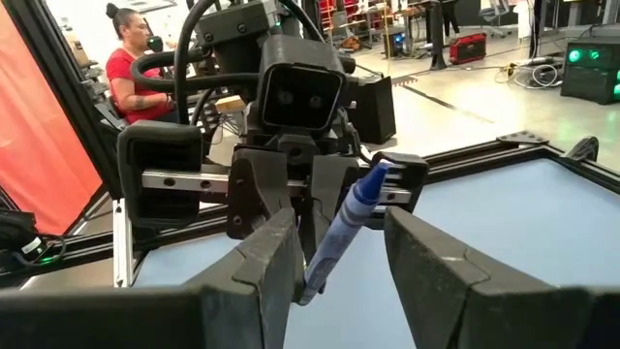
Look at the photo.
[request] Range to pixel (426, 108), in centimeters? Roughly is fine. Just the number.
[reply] 340
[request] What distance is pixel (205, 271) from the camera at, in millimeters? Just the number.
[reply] 65
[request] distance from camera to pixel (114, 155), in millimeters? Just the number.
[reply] 505
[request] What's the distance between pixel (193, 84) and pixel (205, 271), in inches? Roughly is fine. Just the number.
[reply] 7
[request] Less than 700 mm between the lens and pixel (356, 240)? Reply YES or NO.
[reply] YES
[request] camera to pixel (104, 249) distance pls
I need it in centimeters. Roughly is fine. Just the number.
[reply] 58
